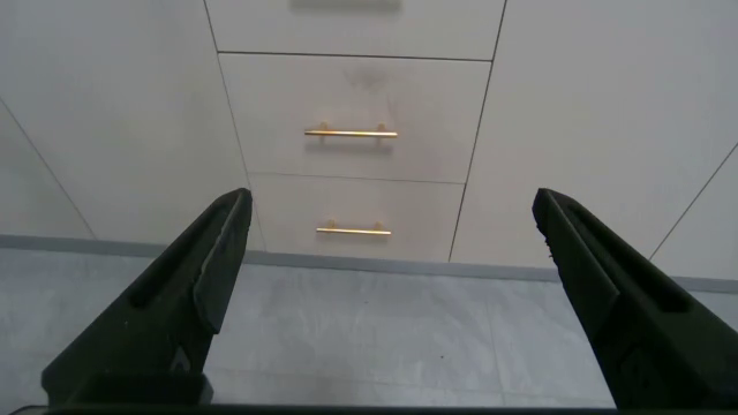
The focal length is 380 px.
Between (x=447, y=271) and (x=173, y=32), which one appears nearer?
(x=173, y=32)

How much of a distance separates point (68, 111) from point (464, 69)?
68.1 cm

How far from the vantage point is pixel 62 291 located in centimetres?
95.0

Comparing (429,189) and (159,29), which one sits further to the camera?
(429,189)

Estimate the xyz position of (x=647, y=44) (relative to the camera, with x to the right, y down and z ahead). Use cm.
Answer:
(39.5, -22.9, 52.4)

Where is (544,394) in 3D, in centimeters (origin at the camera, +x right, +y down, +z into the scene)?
(34.8, 37.0, 73.1)

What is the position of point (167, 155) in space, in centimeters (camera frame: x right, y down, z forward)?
(-37.8, -9.8, 70.7)

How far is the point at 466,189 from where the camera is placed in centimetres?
72.0

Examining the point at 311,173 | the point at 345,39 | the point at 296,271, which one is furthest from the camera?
the point at 296,271

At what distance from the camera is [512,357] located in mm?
784

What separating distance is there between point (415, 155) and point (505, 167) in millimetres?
167

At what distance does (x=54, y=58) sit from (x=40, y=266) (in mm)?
699

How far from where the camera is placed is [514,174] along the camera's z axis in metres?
0.69

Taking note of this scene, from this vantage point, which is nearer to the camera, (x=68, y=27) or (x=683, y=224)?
(x=68, y=27)

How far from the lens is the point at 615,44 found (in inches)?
20.74

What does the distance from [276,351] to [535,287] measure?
624 mm

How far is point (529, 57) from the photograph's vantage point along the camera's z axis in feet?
1.79

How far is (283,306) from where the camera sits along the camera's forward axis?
2.925ft

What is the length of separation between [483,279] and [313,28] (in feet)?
2.27

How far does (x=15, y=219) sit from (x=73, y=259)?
0.18 m

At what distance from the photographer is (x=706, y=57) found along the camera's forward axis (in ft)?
1.74

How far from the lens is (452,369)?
0.78 metres

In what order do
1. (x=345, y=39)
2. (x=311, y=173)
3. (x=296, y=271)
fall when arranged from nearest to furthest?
1. (x=345, y=39)
2. (x=311, y=173)
3. (x=296, y=271)
